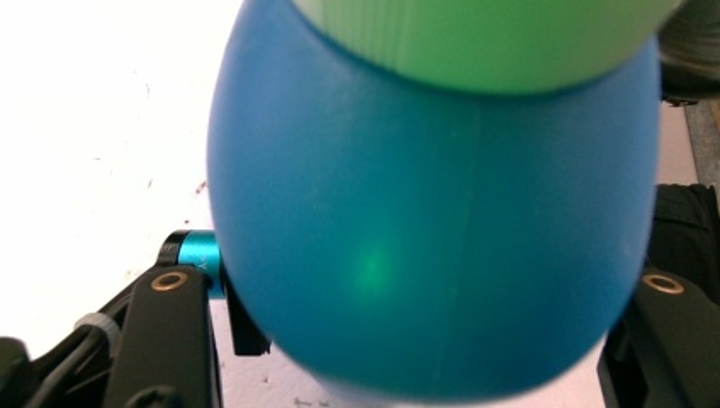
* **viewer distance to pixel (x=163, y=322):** 6.5 centimeters
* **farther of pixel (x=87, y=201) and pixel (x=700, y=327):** Pixel (x=87, y=201)
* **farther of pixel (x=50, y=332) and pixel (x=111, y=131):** Pixel (x=111, y=131)
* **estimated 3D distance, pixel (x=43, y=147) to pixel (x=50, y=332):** 11.6 centimeters
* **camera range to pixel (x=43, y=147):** 22.4 centimeters
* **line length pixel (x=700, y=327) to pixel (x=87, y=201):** 26.1 centimeters
